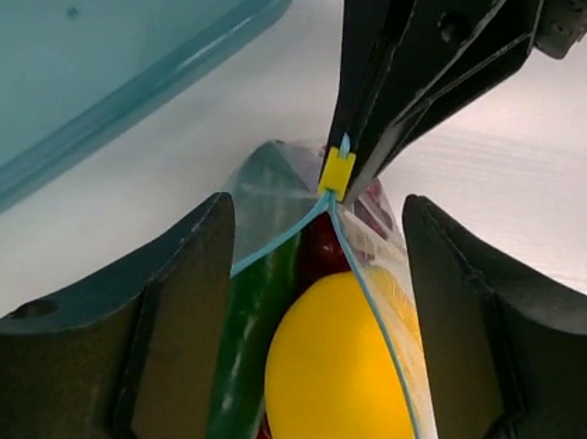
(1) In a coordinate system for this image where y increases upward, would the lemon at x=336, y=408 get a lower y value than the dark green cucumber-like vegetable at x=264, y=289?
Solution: yes
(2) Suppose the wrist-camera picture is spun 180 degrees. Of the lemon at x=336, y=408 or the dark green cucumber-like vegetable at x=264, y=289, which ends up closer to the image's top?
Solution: the lemon
